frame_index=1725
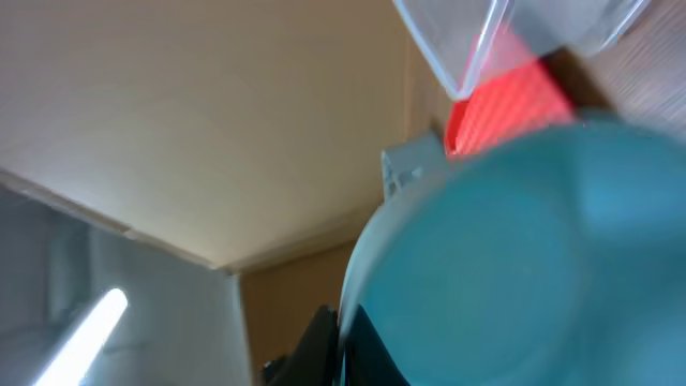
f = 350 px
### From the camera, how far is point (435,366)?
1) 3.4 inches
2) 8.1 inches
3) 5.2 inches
3

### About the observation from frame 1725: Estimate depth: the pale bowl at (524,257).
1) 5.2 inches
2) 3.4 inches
1

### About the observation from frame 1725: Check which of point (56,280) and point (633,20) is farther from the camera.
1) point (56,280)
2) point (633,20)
1

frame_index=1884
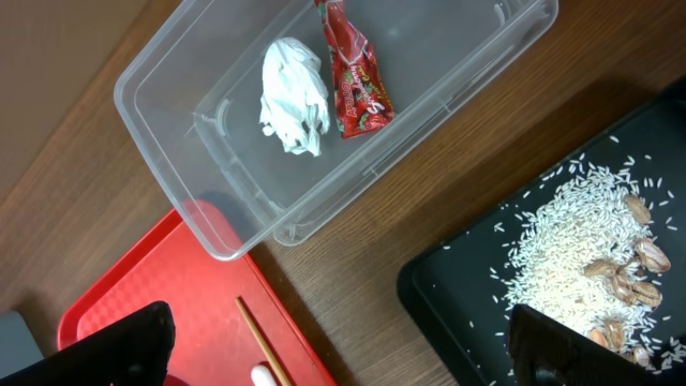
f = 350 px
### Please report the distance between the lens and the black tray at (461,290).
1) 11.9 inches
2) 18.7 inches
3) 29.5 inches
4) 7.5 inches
1

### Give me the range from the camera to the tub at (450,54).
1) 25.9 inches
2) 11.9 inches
2

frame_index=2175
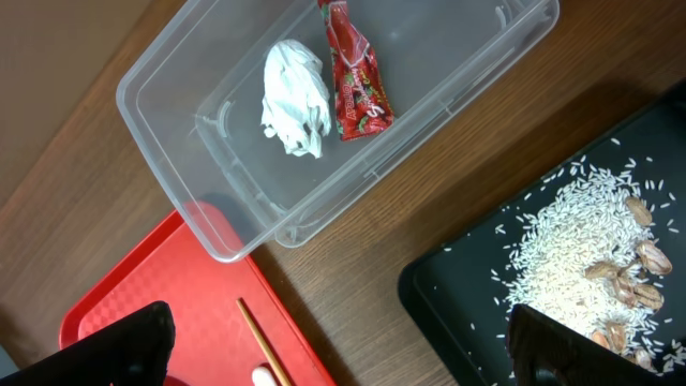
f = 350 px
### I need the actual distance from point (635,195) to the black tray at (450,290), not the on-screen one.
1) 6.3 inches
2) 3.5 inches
1

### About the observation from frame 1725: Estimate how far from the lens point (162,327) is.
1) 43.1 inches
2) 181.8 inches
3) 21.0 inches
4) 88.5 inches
4

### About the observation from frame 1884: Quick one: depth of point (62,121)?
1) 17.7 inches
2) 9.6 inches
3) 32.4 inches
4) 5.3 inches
1

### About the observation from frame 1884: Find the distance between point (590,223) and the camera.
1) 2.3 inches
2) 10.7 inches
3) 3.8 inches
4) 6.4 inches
2

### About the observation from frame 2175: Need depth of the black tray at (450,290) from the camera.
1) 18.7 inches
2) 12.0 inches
2

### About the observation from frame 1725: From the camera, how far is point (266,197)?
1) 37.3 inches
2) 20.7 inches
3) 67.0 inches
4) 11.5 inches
1

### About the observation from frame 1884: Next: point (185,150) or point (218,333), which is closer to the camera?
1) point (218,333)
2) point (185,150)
2

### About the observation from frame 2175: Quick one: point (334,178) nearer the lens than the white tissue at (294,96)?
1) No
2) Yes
2

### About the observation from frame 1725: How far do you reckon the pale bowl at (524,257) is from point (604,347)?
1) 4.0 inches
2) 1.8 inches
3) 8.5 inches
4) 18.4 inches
2

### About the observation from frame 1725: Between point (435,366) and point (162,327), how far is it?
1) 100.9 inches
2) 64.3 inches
1

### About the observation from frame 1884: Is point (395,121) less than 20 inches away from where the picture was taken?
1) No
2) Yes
2

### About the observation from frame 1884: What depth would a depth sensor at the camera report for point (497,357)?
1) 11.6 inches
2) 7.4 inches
1

